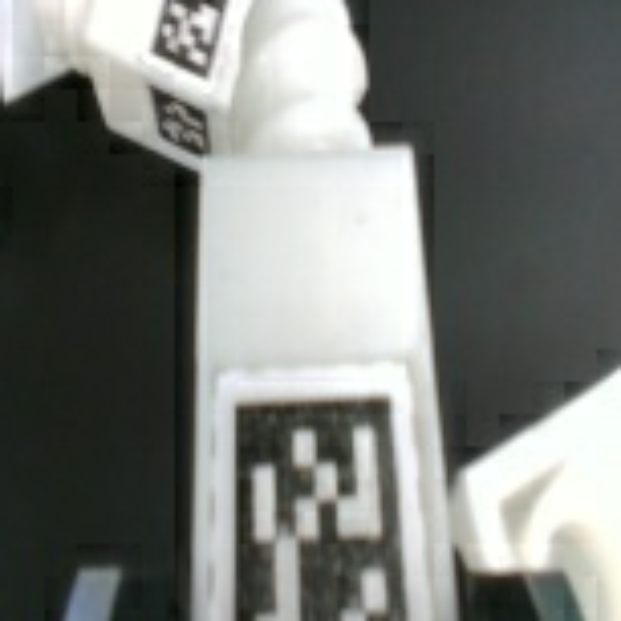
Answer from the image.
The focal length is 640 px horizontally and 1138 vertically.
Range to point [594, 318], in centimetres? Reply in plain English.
Point [594, 318] appears at a camera distance of 21.2 cm.

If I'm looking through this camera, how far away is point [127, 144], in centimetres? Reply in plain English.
Measured from the camera, point [127, 144] is 22.6 cm away.

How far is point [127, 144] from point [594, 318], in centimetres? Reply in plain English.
From point [127, 144] to point [594, 318] it is 16.1 cm.

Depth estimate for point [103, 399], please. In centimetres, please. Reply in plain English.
From the look of it, point [103, 399] is 20.7 cm from the camera.

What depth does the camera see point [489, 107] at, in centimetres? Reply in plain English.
Point [489, 107] sits 22.8 cm from the camera.

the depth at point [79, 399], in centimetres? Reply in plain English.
From the look of it, point [79, 399] is 20.7 cm from the camera.

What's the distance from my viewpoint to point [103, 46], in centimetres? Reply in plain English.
From the viewpoint of this photo, point [103, 46] is 19.8 cm away.

